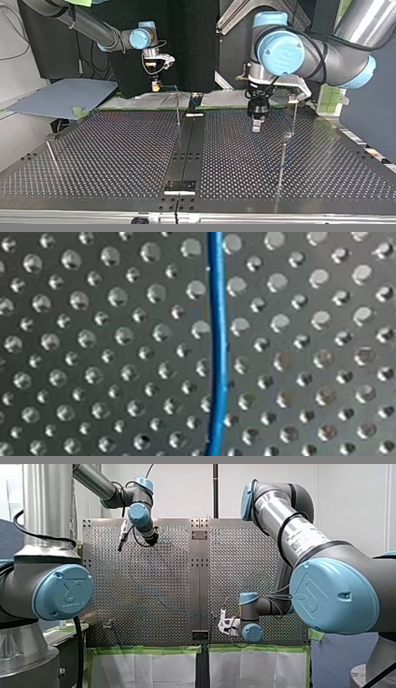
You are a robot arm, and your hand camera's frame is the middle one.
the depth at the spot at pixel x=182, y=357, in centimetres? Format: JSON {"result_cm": 34.3}
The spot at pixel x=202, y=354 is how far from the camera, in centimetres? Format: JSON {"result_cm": 34.1}
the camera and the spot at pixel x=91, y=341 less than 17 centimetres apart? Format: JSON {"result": false}
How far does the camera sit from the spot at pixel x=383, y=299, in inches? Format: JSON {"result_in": 12.7}
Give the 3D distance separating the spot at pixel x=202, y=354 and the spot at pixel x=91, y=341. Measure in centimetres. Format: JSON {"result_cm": 5.9}
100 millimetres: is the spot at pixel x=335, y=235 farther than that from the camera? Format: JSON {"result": true}
